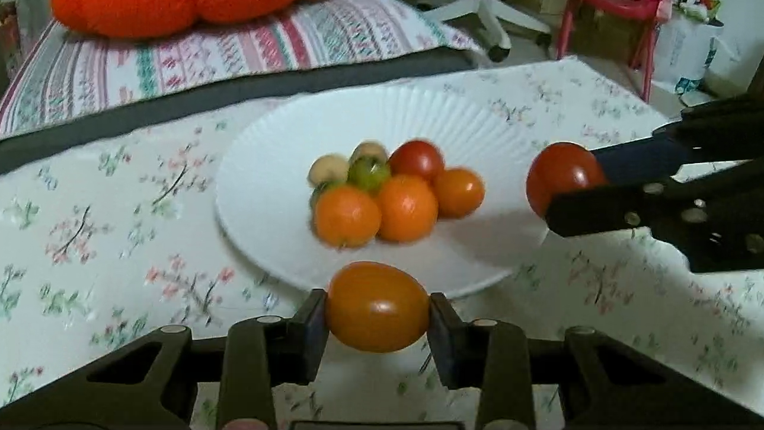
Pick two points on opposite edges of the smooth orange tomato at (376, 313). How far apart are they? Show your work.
Real span ≈ 2.9 cm
Edge pixels: (374, 353), (379, 263)
Span in pixels = √((379 − 374)² + (353 − 263)²) = 90 px
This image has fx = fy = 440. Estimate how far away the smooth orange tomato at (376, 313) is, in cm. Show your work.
Distance = focal length × real span / span in pixels = 440 × 2.9 / 90 = 14.2 cm
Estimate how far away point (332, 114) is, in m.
0.338
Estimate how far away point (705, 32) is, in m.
1.138
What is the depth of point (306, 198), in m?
0.291
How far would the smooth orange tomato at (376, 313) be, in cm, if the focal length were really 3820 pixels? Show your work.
Distance = focal length × real span / span in pixels = 3820 × 2.9 / 90 = 123.1 cm
